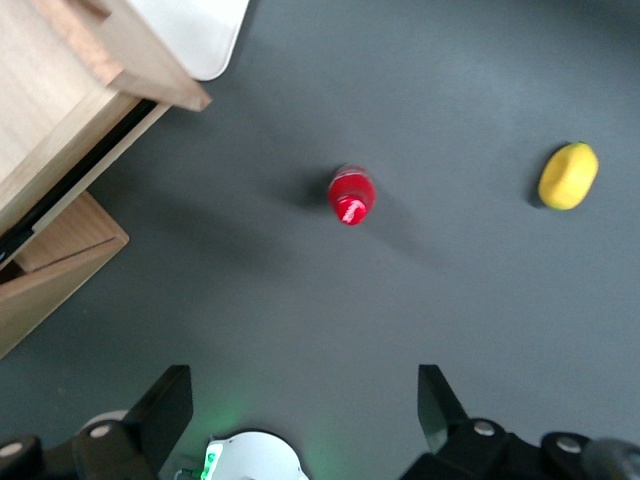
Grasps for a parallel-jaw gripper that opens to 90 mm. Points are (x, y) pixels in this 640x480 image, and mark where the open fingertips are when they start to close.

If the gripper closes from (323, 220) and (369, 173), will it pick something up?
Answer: Yes

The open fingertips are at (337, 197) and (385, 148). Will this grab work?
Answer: No

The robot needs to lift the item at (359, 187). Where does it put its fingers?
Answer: [[326, 195], [377, 196]]

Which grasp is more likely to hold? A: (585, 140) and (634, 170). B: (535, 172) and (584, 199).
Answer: B

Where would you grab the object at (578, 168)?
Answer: [[543, 155], [592, 186]]

